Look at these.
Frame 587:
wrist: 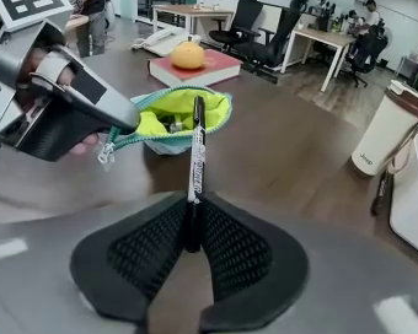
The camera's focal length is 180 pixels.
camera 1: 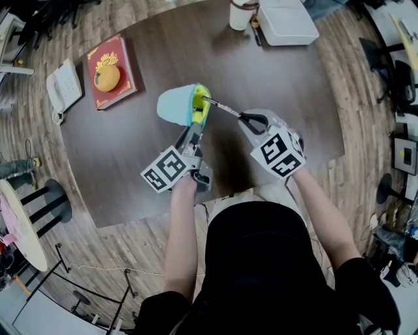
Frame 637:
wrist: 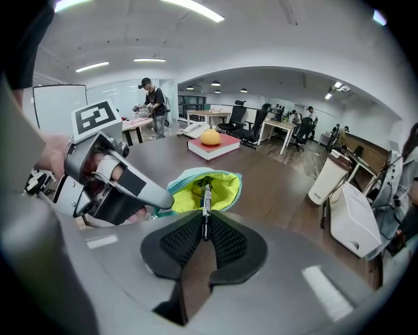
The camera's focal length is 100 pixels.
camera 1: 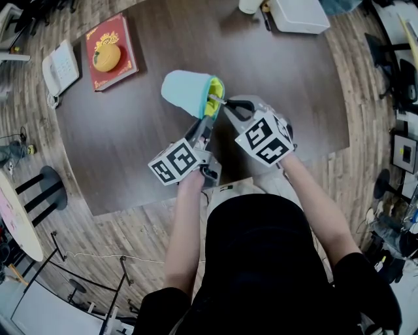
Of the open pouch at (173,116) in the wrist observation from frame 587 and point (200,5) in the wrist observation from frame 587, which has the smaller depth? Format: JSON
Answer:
{"value": "open pouch at (173,116) in the wrist observation from frame 587"}
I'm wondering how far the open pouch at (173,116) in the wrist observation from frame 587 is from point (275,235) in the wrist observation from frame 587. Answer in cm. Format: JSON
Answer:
{"value_cm": 18}
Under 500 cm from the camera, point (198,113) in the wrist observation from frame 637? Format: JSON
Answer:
{"value": true}
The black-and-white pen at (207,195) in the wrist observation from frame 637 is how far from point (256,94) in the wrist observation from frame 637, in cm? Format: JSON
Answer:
{"value_cm": 600}
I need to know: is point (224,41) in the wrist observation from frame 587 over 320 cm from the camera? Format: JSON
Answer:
{"value": false}
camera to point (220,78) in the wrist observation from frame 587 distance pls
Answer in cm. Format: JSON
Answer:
{"value_cm": 52}
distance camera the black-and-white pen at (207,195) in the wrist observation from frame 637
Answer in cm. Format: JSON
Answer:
{"value_cm": 12}
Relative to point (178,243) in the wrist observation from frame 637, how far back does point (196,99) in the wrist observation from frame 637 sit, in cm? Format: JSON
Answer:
{"value_cm": 528}
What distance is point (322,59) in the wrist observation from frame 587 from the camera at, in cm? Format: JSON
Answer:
{"value_cm": 318}
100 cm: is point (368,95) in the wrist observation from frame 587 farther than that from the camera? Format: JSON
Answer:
{"value": true}
